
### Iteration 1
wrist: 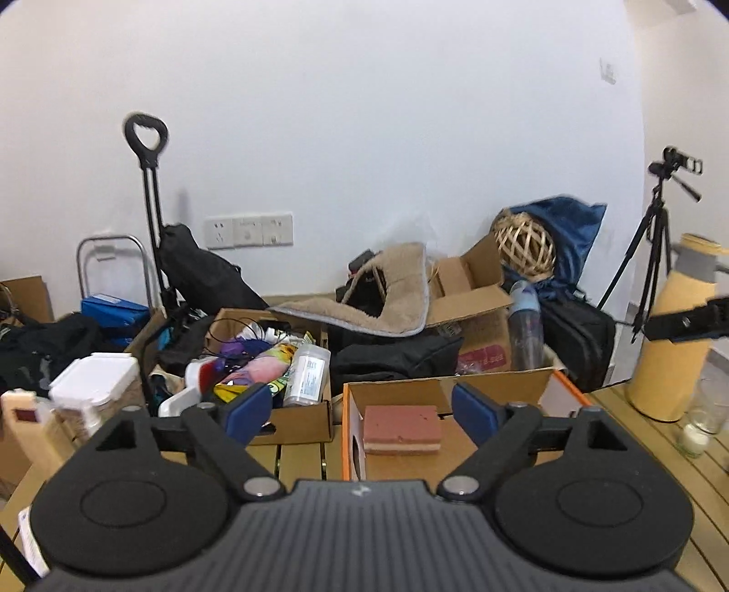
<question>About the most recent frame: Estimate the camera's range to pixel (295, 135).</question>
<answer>82.8cm</answer>
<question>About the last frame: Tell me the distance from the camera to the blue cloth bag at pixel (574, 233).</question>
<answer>81.0cm</answer>

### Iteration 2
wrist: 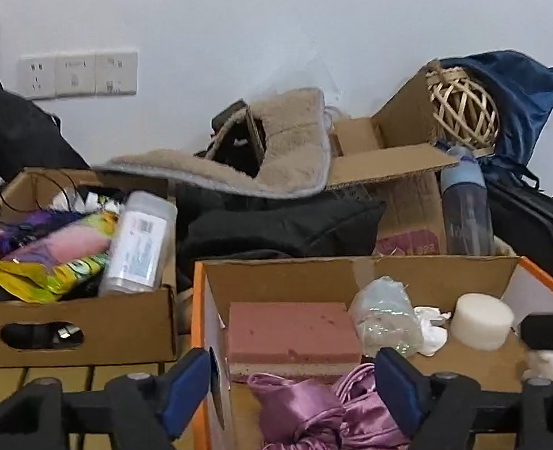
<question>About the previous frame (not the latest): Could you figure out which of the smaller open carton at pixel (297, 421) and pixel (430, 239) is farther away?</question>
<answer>Pixel (430, 239)</answer>
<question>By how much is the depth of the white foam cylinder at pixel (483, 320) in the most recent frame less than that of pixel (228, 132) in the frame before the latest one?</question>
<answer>44.8cm</answer>
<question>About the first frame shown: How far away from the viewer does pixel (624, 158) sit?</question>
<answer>93.9cm</answer>
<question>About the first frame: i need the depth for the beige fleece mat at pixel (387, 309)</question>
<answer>63.0cm</answer>
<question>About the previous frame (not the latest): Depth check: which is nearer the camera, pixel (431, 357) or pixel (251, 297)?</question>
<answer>Pixel (431, 357)</answer>
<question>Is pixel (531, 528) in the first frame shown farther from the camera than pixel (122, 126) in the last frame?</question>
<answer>No</answer>
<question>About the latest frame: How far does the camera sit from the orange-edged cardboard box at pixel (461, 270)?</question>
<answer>38.5cm</answer>
